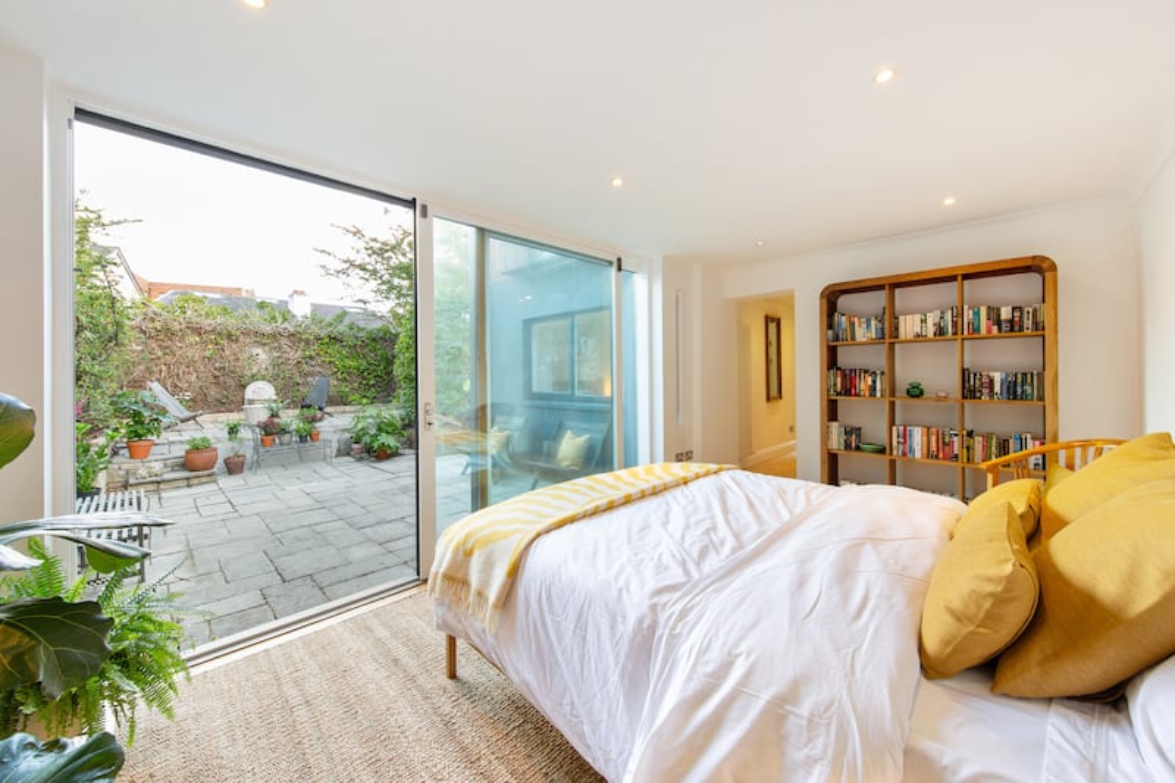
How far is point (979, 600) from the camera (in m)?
0.90
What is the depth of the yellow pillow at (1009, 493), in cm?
147.9
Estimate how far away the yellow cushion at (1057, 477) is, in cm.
172.1
